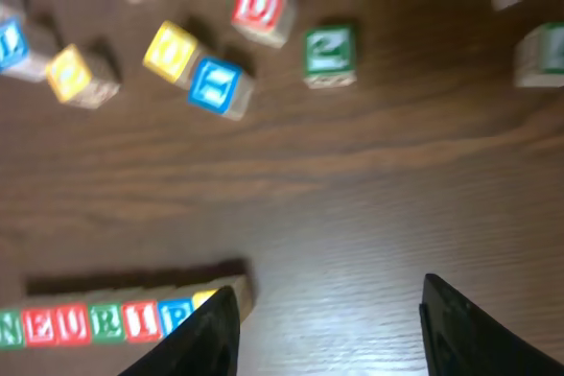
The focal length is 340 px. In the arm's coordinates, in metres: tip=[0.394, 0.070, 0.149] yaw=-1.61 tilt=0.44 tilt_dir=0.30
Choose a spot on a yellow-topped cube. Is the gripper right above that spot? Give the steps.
Yellow-topped cube: at (171, 50)
Spot straight below the gripper: (354, 231)
Offset right in the image ≈ -0.124 m
Offset up in the image ≈ 0.126 m
Image right, in the arm's axes = (cos(yaw), sin(yaw)) = (cos(-1.61), sin(-1.61)) = (-0.039, -0.999)
Image up, in the arm's axes = (-sin(yaw), cos(yaw)) = (0.999, -0.039)
Move = offset right · image right + offset up · image up = -0.124 · (-0.039, -0.999) + 0.126 · (0.999, -0.039) = (0.131, 0.119) m
Goal = tip + move = (0.394, 0.070) + (0.131, 0.119) = (0.525, 0.189) m
Distance to move = √(0.131² + 0.119²) = 0.177 m
Lined up (within 0.02 m)? 0.177 ≥ 0.02, so no
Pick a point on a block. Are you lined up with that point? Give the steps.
Block: at (559, 53)
Spot straight below the gripper: (354, 231)
Offset right in the image ≈ 0.120 m
Offset up in the image ≈ 0.111 m
Image right, in the arm's axes = (cos(yaw), sin(yaw)) = (cos(-1.61), sin(-1.61)) = (-0.039, -0.999)
Image up, in the arm's axes = (-sin(yaw), cos(yaw)) = (0.999, -0.039)
Move = offset right · image right + offset up · image up = 0.120 · (-0.039, -0.999) + 0.111 · (0.999, -0.039) = (0.106, -0.124) m
Goal = tip + move = (0.394, 0.070) + (0.106, -0.124) = (0.500, -0.054) m
Distance to move = √(0.106² + (-0.124)²) = 0.163 m
Lined up (within 0.02 m)? 0.163 ≥ 0.02, so no
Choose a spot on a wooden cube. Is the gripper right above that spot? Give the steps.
Wooden cube: at (80, 76)
Spot straight below the gripper: (354, 231)
Offset right in the image ≈ -0.197 m
Offset up in the image ≈ 0.112 m
Image right, in the arm's axes = (cos(yaw), sin(yaw)) = (cos(-1.61), sin(-1.61)) = (-0.039, -0.999)
Image up, in the arm's axes = (-sin(yaw), cos(yaw)) = (0.999, -0.039)
Move = offset right · image right + offset up · image up = -0.197 · (-0.039, -0.999) + 0.112 · (0.999, -0.039) = (0.120, 0.192) m
Goal = tip + move = (0.394, 0.070) + (0.120, 0.192) = (0.514, 0.262) m
Distance to move = √(0.120² + 0.192²) = 0.226 m
Lined up (within 0.02 m)? 0.226 ≥ 0.02, so no
